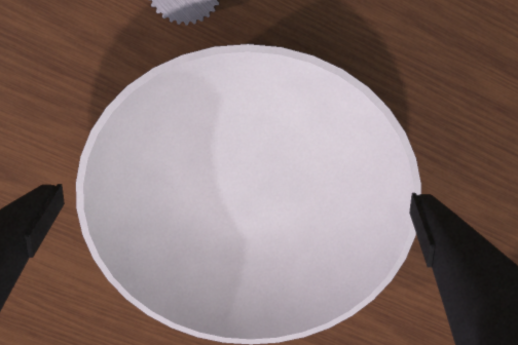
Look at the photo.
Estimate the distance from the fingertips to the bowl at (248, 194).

~0.140 meters.

